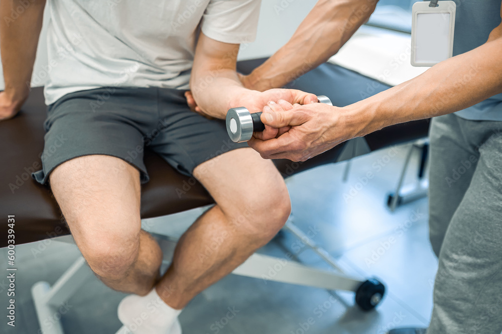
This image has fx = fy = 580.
I'm curious how long the dumbbell @ (x=249, y=122) is. Roughly is fine. Spell it out. Seventeen centimetres
Can you tell how far the dumbbell @ (x=249, y=122) is from the camera? Roughly is fine. Spell it out. Ninety-four centimetres
What's the camera's distance to the gray athletic shorts @ (x=130, y=129)? Roughly is fine. Spell it out. One hundred twenty-two centimetres
